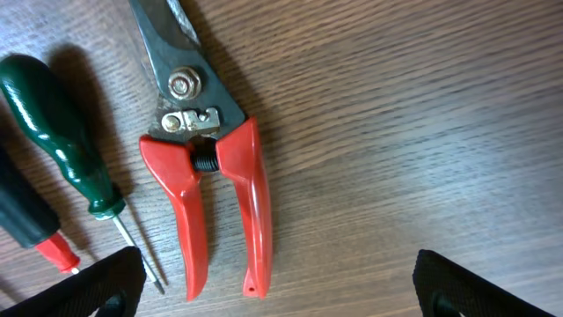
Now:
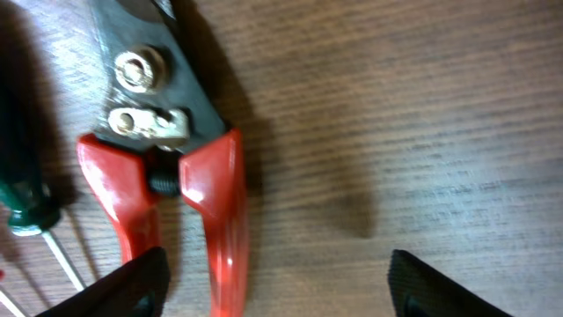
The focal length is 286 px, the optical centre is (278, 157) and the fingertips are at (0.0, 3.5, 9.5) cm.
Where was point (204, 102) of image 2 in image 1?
[229, 100]
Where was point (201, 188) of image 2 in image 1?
[233, 163]
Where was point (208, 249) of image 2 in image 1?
[242, 209]
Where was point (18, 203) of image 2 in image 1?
[95, 194]
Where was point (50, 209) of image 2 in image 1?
[117, 197]
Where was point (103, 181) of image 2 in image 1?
[161, 168]
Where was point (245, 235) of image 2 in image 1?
[267, 196]
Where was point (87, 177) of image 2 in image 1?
[149, 166]
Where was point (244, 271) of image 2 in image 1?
[269, 225]
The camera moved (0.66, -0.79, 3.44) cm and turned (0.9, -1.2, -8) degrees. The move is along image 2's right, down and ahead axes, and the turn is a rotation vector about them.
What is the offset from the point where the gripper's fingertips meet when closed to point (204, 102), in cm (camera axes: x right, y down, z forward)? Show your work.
Same point in image 1: (229, 100)
Lens distortion: small
Without the rotation = (229, 100) rotated by (-0.9, 1.2, 8) degrees = (243, 99)
Disparity in x = 243 - 204 = 39 px
Pixels from centre = 243 - 278 = -35 px
Depth = (focal length * move right - pixels from centre * move ahead) / disparity = (286 * 0.66 - (-35) * 3.44) / 39 = (188.76 - (-120.4)) / 39 = 309.16 / 39 = 7.9 cm
Right of the camera = (x - centre x) * depth / focal length = (204 - 278) * 7.9 / 286 = -2.0 cm
Down from the camera = (y - centre y) * depth / focal length = (102 - 157) * 7.9 / 286 = -1.5 cm
From the fingertips = (right, down, depth) - fingertips = (-2.0, -1.5, 7.9) - (0.0, 3.5, 9.5) = (-2.0, -5.0, -1.6) cm
Is that point where the fingertips would close? no
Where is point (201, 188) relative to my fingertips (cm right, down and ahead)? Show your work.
Same point in image 1: (233, 163)
Lens distortion: small
Without the rotation = (233, 163) rotated by (-0.9, 1.2, 8) degrees = (238, 162)
Disparity in x = 238 - 201 = 37 px
Pixels from centre = 238 - 278 = -40 px
Depth = (focal length * move right - pixels from centre * move ahead) / disparity = (286 * 0.66 - (-40) * 3.44) / 37 = (188.76 - (-137.6)) / 37 = 326.36 / 37 = 8.8 cm
Right of the camera = (x - centre x) * depth / focal length = (201 - 278) * 8.8 / 286 = -2.4 cm
Down from the camera = (y - centre y) * depth / focal length = (188 - 157) * 8.8 / 286 = 1.0 cm
From the fingertips = (right, down, depth) - fingertips = (-2.4, 1.0, 8.8) - (0.0, 3.5, 9.5) = (-2.4, -2.5, -0.7) cm
Is that point where the fingertips would close? no
